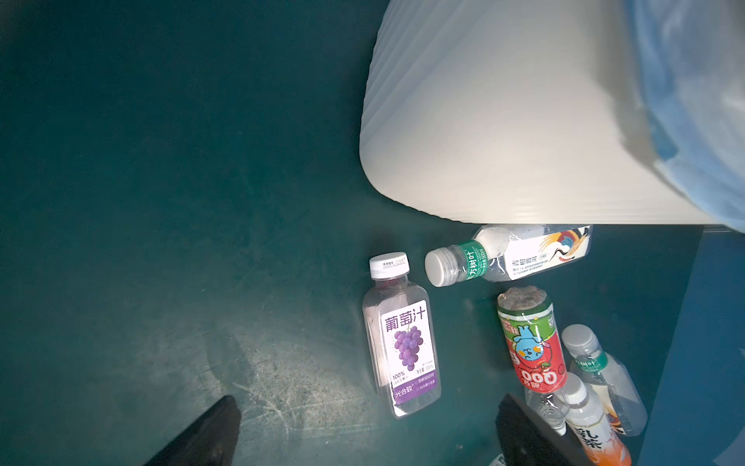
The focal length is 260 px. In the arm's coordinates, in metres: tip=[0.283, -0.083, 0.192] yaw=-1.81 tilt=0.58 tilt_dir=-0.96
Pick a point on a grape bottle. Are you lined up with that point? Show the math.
Grape bottle: at (405, 346)
Going straight down, the gripper lands at: (298, 292)
Offset right in the picture ≈ 0.100 m
Offset up in the picture ≈ -0.054 m
Picture right, in the arm's axes = (cos(yaw), sin(yaw)) = (cos(-1.81), sin(-1.81)) = (-0.237, -0.972)
Picture up, in the arm's axes = (-sin(yaw), cos(yaw)) = (0.972, -0.237)
Move = offset right · picture right + offset up · picture up = 0.100 · (-0.237, -0.972) + (-0.054) · (0.972, -0.237) = (-0.076, -0.084) m
New position = tip + move = (0.283, -0.083) + (-0.076, -0.084) = (0.207, -0.167) m
Length of the move = √((-0.076)² + (-0.084)²) = 0.113 m
Lined up (within 0.02 m)? 0.113 ≥ 0.02, so no
